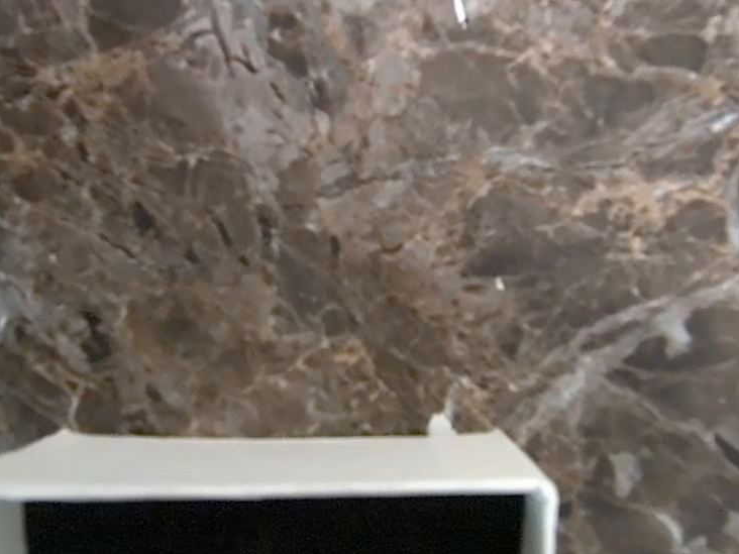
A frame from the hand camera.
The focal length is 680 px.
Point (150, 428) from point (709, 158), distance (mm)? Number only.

102

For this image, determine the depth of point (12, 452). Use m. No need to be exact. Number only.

0.11

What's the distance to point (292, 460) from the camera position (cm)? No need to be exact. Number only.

11

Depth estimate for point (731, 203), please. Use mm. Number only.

112

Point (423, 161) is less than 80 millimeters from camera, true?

Nope

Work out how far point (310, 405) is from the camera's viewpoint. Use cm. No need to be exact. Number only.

11

